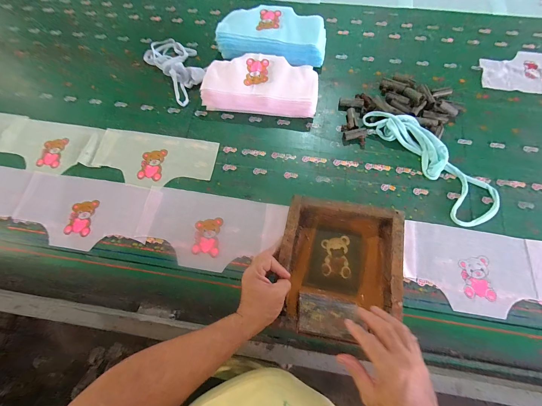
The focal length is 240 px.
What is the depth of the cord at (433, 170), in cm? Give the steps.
Endpoints: (372, 111), (485, 223)
Real size ≈ 37.5 cm
Size in the image = √((485 − 372)² + (223 − 111)²) = 159 px
Depth = focal length × real size / size in the image = 240 × 37.5 / 159 = 56.6 cm
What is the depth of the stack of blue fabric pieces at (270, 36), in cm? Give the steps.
Endpoints: (215, 28), (326, 39)
Real size ≈ 31.8 cm
Size in the image = √((326 − 215)² + (39 − 28)²) = 112 px
Depth = focal length × real size / size in the image = 240 × 31.8 / 112 = 68.1 cm
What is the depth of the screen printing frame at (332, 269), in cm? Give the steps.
Endpoints: (341, 202), (341, 341)
Real size ≈ 28.1 cm
Size in the image = 341 − 202 = 139 px
Depth = focal length × real size / size in the image = 240 × 28.1 / 139 = 48.5 cm
